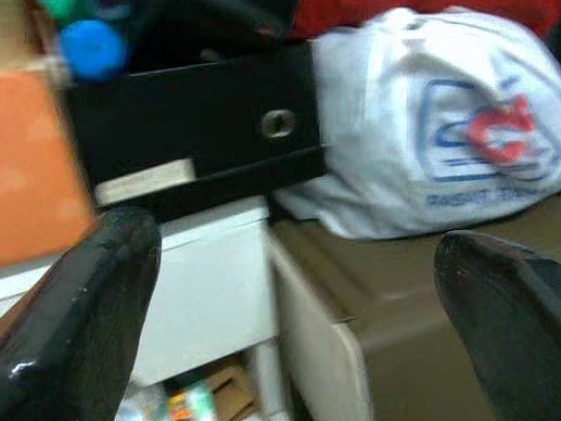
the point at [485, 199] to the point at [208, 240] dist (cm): 27
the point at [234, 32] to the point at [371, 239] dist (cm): 24
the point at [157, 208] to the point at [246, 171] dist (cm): 8
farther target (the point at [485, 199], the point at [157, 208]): point at [485, 199]
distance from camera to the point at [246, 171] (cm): 38
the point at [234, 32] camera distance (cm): 32
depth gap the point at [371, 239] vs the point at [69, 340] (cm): 39
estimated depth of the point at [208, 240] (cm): 41
